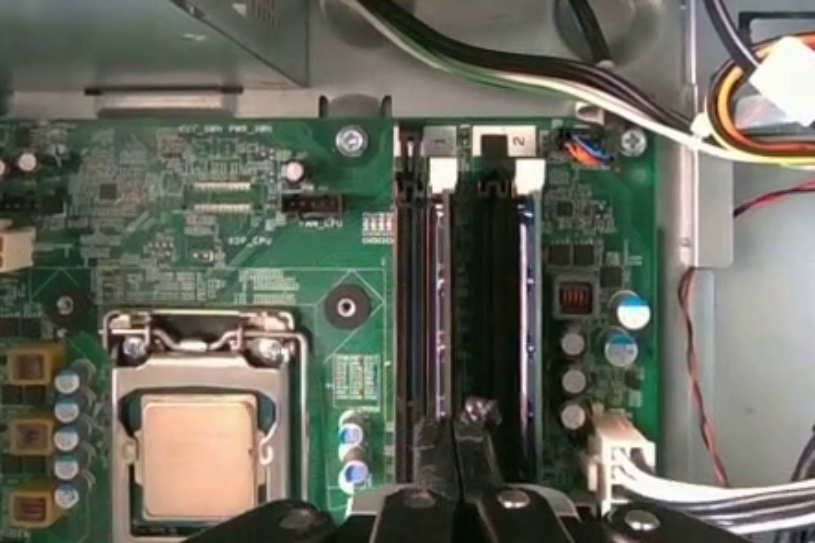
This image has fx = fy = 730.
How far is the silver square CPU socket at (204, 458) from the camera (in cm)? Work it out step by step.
True span ~ 3.0 cm
Endpoints: (138, 458), (256, 458)
Span in the image = 256 - 138 = 118 px
Distance = focal length * true span / span in the image = 730 * 3.0 / 118 = 18.6 cm
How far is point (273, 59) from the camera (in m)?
0.16
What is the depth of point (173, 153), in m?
0.19
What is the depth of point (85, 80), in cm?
18.2
